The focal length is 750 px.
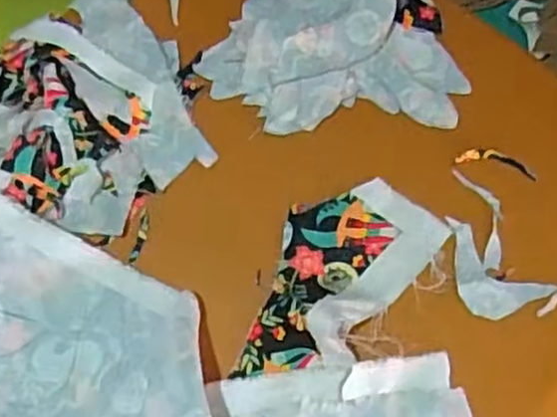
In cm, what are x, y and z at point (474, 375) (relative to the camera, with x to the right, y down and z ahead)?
(12.7, 10.8, 47.9)

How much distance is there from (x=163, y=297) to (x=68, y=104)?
0.525 ft

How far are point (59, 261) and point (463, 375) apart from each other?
282 mm

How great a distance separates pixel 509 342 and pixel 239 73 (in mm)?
280

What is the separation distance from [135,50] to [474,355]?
343mm

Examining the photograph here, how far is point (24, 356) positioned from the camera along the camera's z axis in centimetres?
50.4

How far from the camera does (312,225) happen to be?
0.525m

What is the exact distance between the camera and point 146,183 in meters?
0.550

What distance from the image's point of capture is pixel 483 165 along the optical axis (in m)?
0.534

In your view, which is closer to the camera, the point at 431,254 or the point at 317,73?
the point at 431,254

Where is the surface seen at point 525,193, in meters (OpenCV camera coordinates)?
(0.173, -0.010, 0.523)

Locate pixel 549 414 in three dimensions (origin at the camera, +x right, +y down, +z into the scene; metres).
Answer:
(0.172, 0.130, 0.467)

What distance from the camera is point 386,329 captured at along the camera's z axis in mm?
488

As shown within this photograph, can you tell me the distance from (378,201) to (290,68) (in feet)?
0.409

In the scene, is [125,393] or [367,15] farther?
[367,15]

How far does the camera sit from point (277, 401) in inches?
18.66

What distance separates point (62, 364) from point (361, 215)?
0.226m

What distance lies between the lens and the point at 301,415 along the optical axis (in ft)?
1.540

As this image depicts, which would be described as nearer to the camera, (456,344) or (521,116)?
(456,344)

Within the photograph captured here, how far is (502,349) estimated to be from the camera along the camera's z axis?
0.482 m

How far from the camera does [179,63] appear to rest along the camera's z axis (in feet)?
1.938
